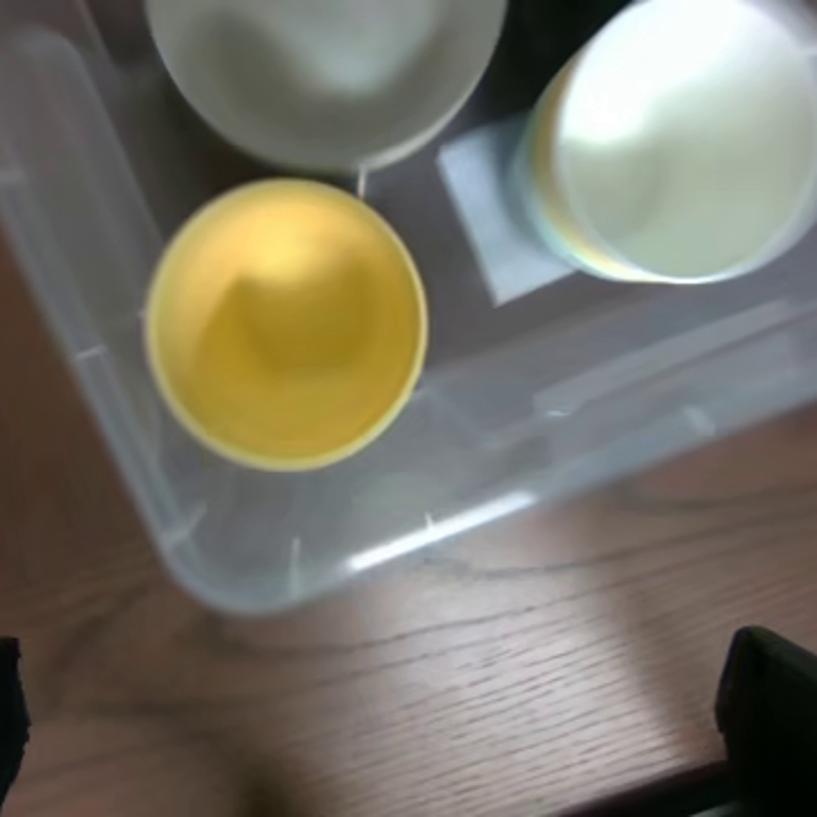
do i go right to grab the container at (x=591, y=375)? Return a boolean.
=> true
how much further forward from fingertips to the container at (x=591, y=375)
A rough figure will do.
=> 24 centimeters
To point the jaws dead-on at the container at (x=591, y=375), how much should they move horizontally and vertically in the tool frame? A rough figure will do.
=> right 11 centimeters, then down 6 centimeters
